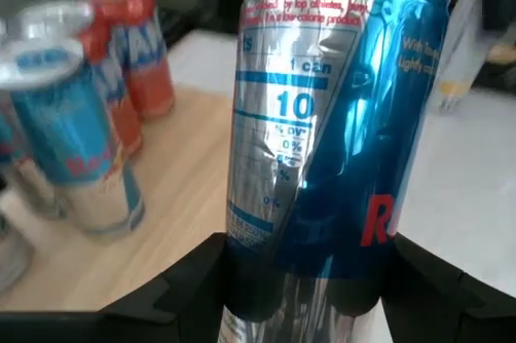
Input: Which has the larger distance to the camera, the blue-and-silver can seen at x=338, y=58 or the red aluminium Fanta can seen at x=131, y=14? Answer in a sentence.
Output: In this photo, of the blue-and-silver can seen at x=338, y=58 and the red aluminium Fanta can seen at x=131, y=14, the more distant one is the red aluminium Fanta can.
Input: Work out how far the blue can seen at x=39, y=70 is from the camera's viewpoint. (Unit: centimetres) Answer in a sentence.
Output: The distance between the lens and the blue can seen at x=39, y=70 is 15.8 centimetres.
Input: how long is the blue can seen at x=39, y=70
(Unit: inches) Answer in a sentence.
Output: The actual length of the blue can seen at x=39, y=70 is close to 5.0 inches.
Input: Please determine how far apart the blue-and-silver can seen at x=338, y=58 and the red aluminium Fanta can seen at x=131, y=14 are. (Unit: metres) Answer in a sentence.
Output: Going straight from the blue-and-silver can seen at x=338, y=58 to the red aluminium Fanta can seen at x=131, y=14 covers 0.250 metres.
